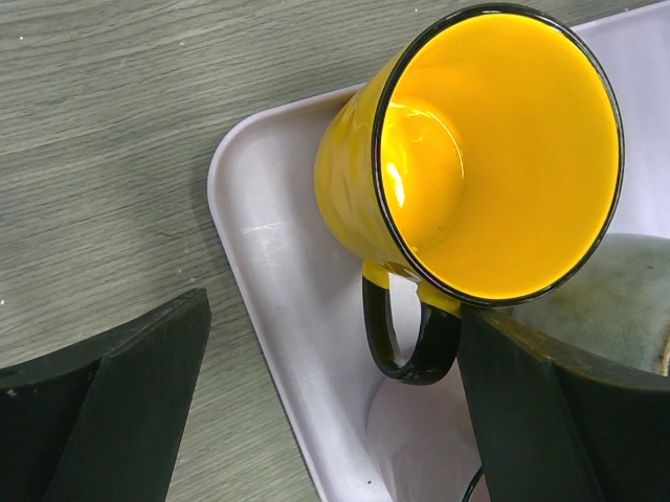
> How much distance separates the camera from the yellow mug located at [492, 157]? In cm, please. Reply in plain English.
The camera sees the yellow mug located at [492, 157] at a depth of 17.8 cm.
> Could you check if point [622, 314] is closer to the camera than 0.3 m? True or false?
true
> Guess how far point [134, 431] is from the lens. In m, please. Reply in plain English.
Measured from the camera, point [134, 431] is 0.093 m away.
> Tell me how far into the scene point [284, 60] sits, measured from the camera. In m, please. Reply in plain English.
Measured from the camera, point [284, 60] is 0.184 m away.
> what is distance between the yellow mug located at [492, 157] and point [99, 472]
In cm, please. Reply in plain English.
The real-world distance between the yellow mug located at [492, 157] and point [99, 472] is approximately 17.4 cm.
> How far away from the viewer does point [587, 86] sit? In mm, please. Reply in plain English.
The estimated depth of point [587, 86] from the camera is 127 mm.
